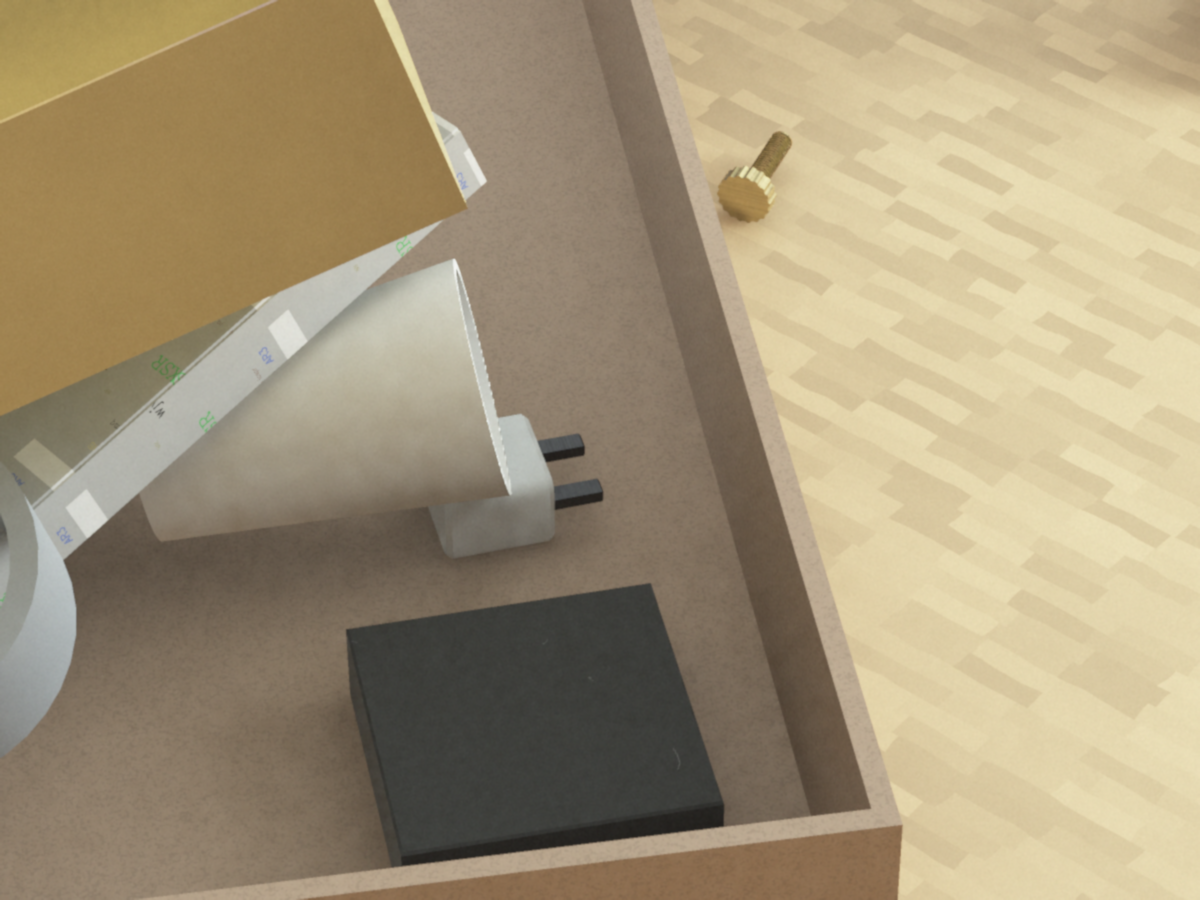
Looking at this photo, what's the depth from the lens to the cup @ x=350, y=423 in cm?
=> I'd say 113.1 centimetres.
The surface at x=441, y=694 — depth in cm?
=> 110.9 centimetres or so.
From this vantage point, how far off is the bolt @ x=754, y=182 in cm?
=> The camera is 131.0 centimetres from the bolt @ x=754, y=182.
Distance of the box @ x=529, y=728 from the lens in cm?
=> That's 109.8 centimetres.
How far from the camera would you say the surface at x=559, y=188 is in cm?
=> I'd say 133.2 centimetres.
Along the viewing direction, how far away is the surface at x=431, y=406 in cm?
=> 112.8 centimetres, roughly.
